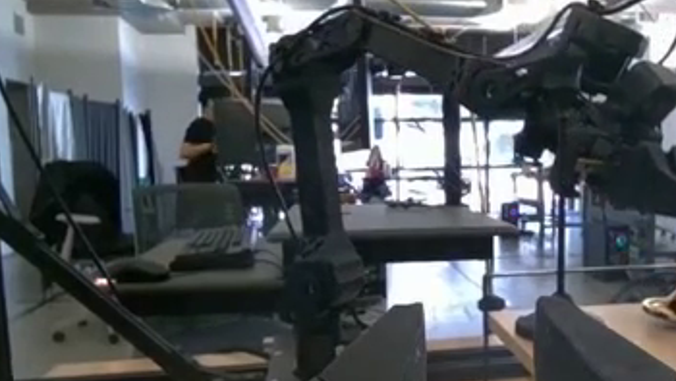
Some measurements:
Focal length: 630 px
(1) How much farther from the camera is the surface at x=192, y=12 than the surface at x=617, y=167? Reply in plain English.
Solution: by 512.2 centimetres
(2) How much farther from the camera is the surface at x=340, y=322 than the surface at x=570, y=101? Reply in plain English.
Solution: by 20.6 centimetres
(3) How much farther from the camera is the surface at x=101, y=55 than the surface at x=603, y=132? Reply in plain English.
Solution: by 501.7 centimetres
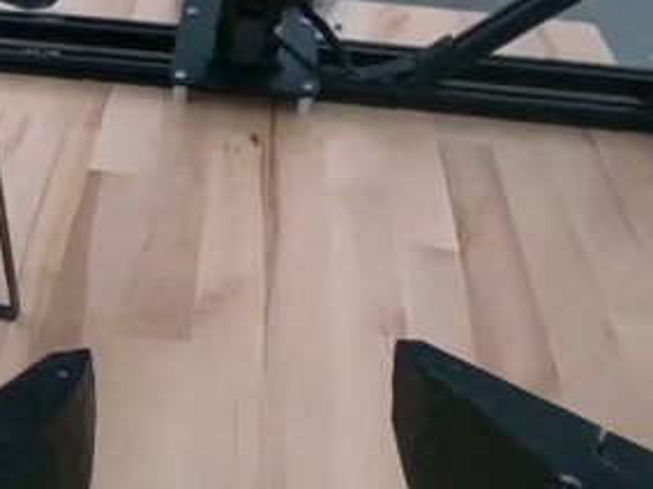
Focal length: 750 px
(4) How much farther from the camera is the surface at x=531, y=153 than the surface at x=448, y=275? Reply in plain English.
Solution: by 11.7 centimetres
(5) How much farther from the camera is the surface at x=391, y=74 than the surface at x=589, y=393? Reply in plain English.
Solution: by 16.2 centimetres
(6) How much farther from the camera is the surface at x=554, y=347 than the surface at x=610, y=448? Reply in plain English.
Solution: by 43.8 centimetres
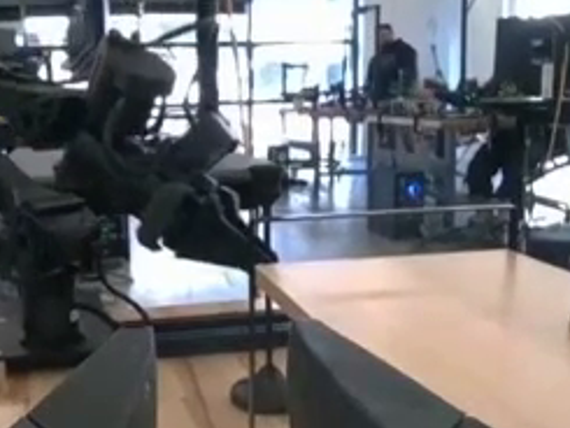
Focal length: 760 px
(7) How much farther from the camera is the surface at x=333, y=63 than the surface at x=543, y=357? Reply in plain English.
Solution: by 507.6 centimetres
